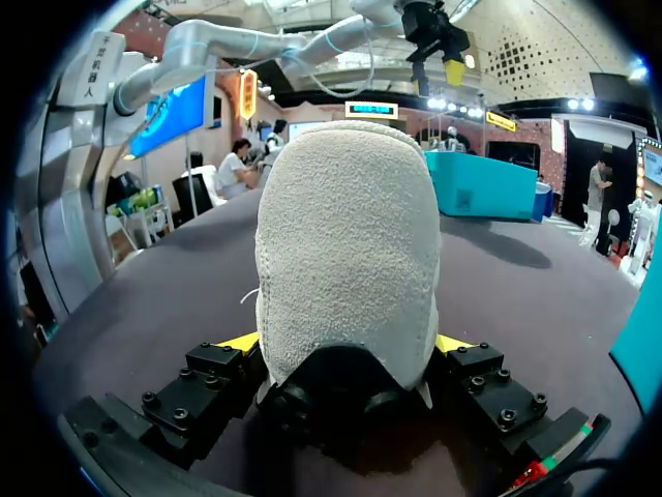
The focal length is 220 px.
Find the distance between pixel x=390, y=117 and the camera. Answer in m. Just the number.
5.685
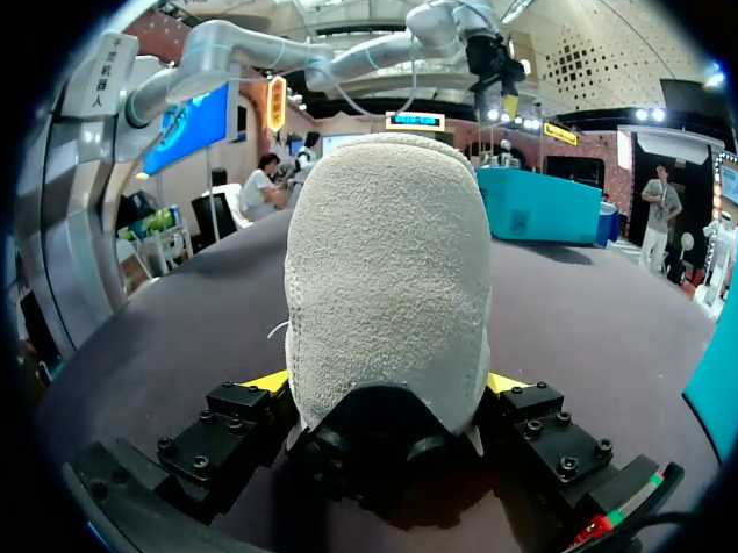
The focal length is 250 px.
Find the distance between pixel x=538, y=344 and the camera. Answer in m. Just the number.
0.152
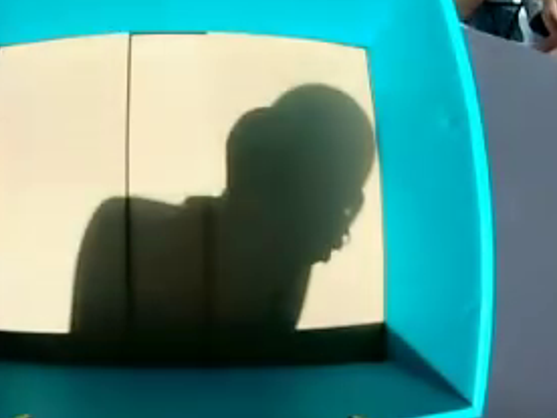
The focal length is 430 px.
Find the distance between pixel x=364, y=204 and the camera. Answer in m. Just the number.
0.359
